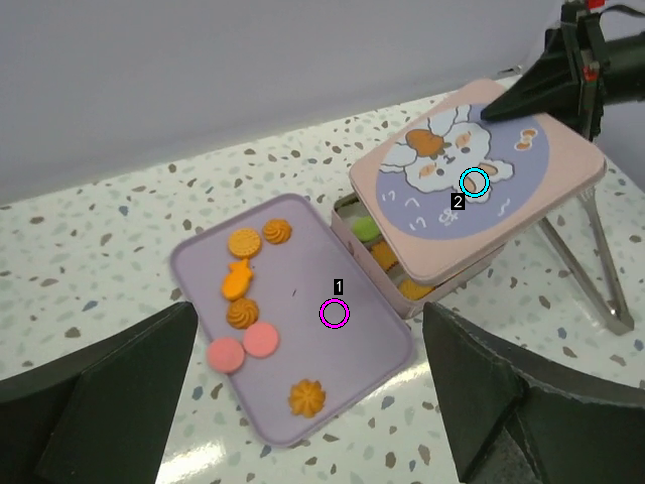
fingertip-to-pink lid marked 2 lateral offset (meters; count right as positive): 0.14
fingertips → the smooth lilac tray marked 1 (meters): 0.37
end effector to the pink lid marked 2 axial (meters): 0.20
